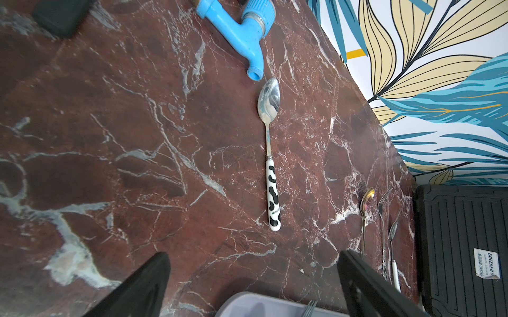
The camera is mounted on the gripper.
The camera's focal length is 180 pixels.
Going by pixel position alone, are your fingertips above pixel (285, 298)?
Yes.
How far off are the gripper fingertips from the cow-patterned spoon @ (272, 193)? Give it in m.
It's 0.129 m.
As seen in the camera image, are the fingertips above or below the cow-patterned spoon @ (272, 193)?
In the camera image, the fingertips are below the cow-patterned spoon @ (272, 193).
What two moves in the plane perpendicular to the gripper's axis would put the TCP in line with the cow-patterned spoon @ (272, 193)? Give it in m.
Shift 0.024 m to the right and 0.049 m down.
